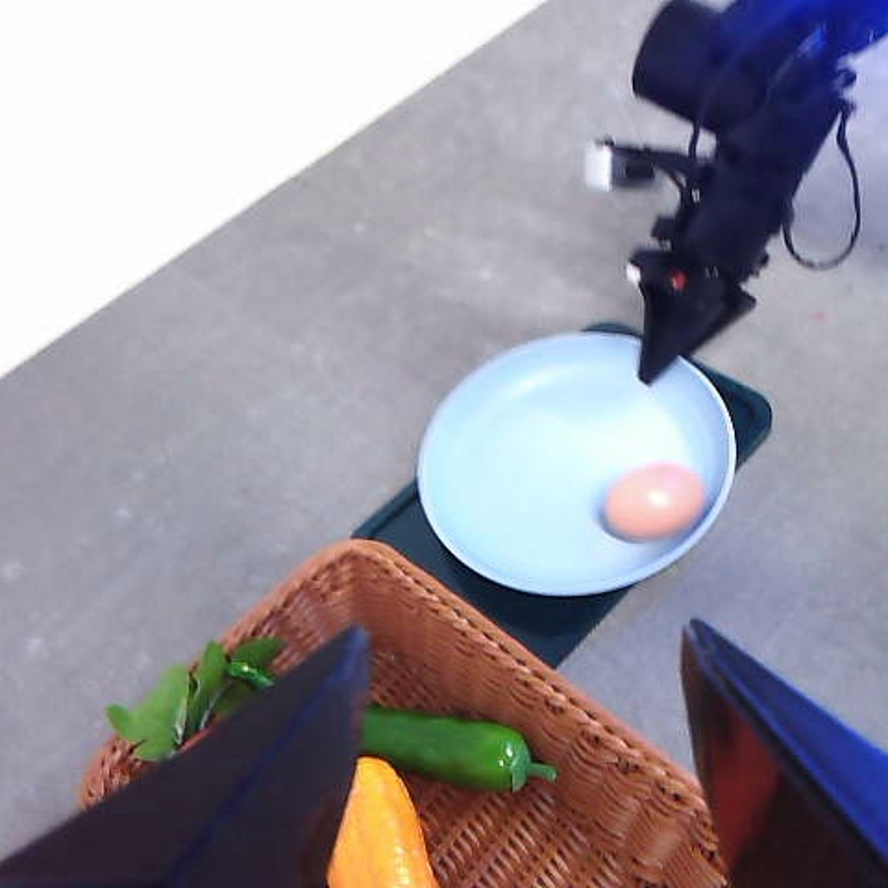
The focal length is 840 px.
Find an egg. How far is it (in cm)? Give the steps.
Position in the image: (655, 502)
Endpoints: (604, 514), (704, 489)
Apparent size = √((704 − 604)² + (514 − 489)²) = 103 px
Real size ≈ 6.4 cm
Distance = focal length × real size / apparent size = 840 × 6.4 / 103 = 52.2 cm
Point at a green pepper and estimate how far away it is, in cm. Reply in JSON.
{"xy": [448, 746], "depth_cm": 42.2}
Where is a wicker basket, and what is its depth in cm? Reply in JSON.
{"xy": [496, 668], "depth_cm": 42.9}
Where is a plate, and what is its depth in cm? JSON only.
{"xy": [522, 472], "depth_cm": 57.9}
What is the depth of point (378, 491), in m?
0.590
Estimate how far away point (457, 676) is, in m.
0.456
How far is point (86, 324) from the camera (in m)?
0.766
